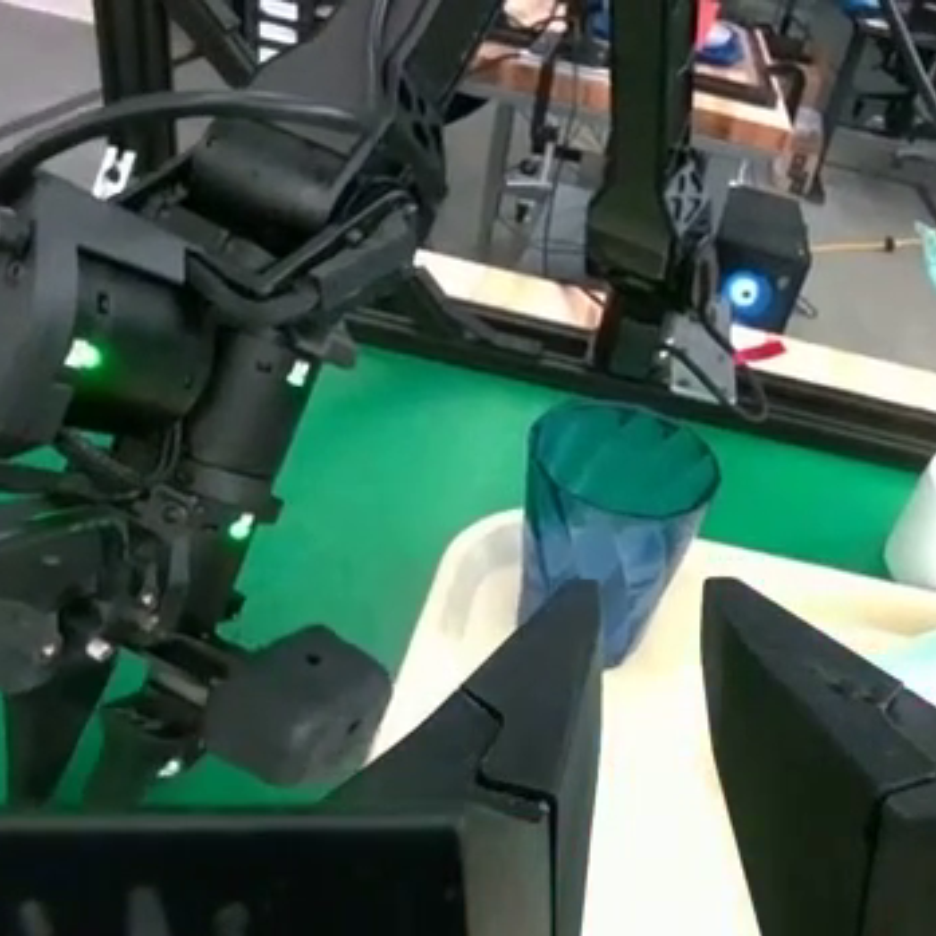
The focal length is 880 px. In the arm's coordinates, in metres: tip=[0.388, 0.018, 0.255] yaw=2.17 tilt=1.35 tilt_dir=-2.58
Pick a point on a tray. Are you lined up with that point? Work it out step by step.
Tray: at (666, 886)
Spot straight below the gripper: below the picture
Error right in the picture ~ 0.072 m
Error up in the picture ~ 0.127 m
Picture right, in the arm's axes = (cos(yaw), sin(yaw)) = (cos(2.17), sin(2.17)) = (-0.564, 0.826)
Picture up, in the arm's axes = (-sin(yaw), cos(yaw)) = (-0.826, -0.564)
Move = error right * picture right + error up * picture up = 0.072 * (-0.564, 0.826) + 0.127 * (-0.826, -0.564) = (-0.146, -0.012) m
Goal = tip + move = (0.388, 0.018) + (-0.146, -0.012) = (0.242, 0.006) m
Length of the move = sqrt((-0.146)**2 + (-0.012)**2) = 0.146 m
Lined up (within 0.02 m)? 0.146 >= 0.02, so no
